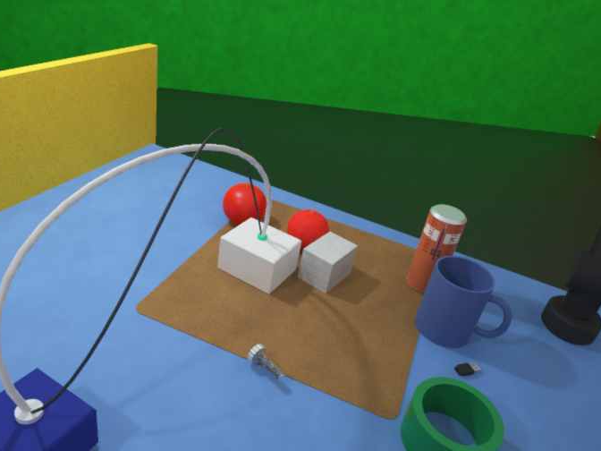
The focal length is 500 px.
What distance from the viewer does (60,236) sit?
734mm

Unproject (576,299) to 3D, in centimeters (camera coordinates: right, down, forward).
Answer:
(39.6, 10.6, 71.0)

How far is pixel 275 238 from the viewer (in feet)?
2.36

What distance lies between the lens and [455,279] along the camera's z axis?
70.3 centimetres

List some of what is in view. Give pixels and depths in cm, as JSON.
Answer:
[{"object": "USB stick", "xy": [467, 369], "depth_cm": 63.2}, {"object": "box", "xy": [326, 261], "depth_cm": 70.0}, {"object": "can", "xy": [435, 243], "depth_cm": 71.5}]

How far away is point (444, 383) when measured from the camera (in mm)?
549

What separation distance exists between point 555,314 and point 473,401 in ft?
0.87

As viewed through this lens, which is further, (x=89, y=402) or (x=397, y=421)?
(x=397, y=421)

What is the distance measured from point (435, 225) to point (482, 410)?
0.859ft

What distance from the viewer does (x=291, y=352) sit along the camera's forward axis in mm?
614

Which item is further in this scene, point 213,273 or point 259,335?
point 213,273

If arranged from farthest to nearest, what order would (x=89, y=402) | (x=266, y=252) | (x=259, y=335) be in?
(x=266, y=252), (x=259, y=335), (x=89, y=402)

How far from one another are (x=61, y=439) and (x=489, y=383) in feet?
1.60

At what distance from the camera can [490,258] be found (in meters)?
2.35

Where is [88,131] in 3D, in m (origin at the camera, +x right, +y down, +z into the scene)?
(-0.373, -0.165, 0.877)

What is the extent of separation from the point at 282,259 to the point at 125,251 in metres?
0.24

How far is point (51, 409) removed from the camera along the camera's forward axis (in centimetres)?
43.8

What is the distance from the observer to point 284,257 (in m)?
0.70
